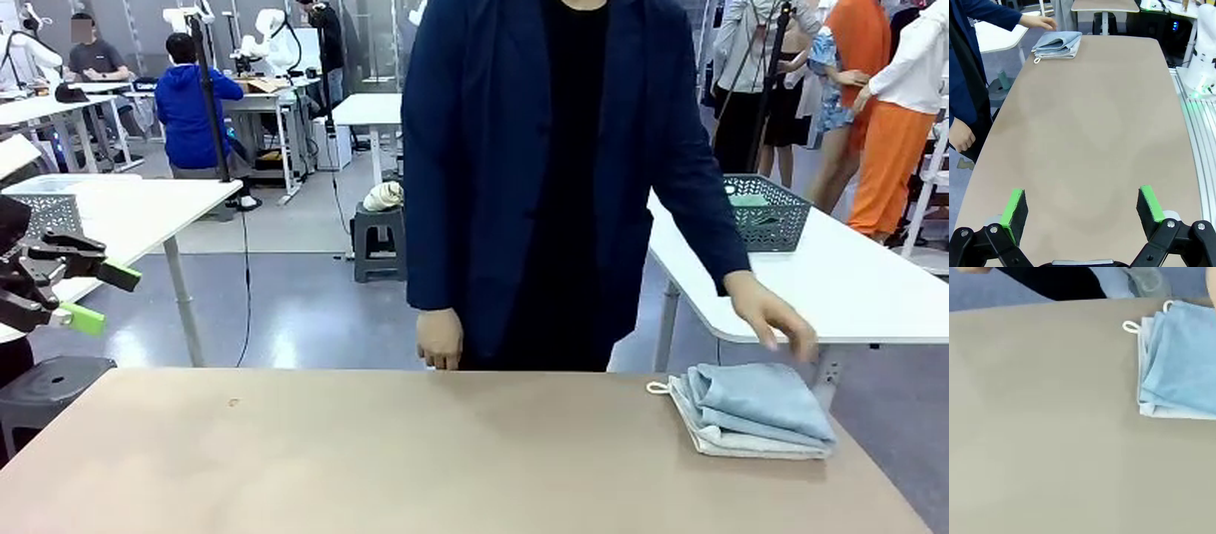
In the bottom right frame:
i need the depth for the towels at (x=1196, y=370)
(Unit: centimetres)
about 69 cm
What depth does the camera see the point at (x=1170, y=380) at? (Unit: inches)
about 27 in
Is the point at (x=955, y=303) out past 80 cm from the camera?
yes
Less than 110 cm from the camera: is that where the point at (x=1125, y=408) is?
yes
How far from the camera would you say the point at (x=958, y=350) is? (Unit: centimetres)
about 84 cm
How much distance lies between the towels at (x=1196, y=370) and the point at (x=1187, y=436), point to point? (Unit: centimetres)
about 11 cm
